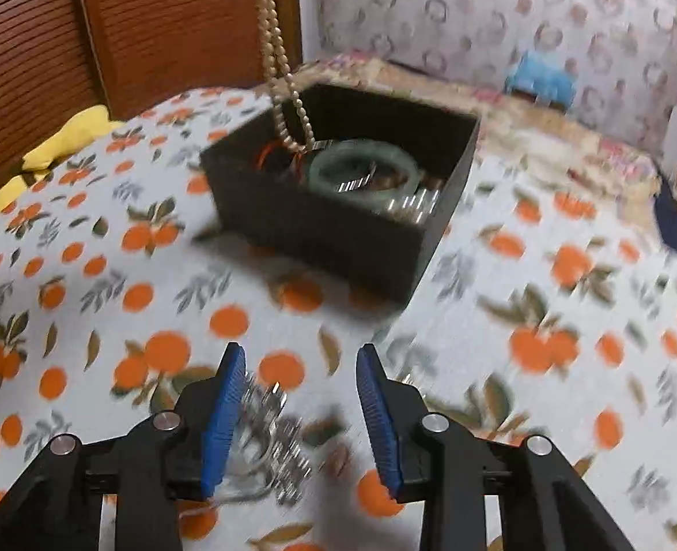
- Estimate the distance from the camera to point column 343, row 493.
- 123 mm.
- Which one is deeper in the image, the black box @ column 337, row 218 or point column 178, row 239?
- Point column 178, row 239.
- Where along the depth axis is the orange-print cloth @ column 562, row 339, counting from the camera?
- 165 mm.
- How far is the orange-print cloth @ column 562, row 339 away from the black box @ column 337, row 218?
- 138 mm.
- What's the distance to point column 117, row 45 from the camera position?
- 634 mm.
- Now find how far point column 16, row 413 is from point column 207, row 445.
- 168 mm.
- How far is point column 174, row 132 from me, looking through this camera?
- 322 mm.
- What depth does the camera see point column 15, row 339 at?
- 158 mm.
